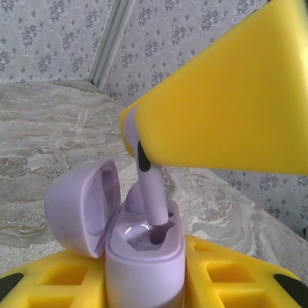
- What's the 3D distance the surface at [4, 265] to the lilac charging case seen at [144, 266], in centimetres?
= 26.7
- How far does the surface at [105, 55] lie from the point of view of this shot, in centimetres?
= 76.9
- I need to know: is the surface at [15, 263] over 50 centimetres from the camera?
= Nope
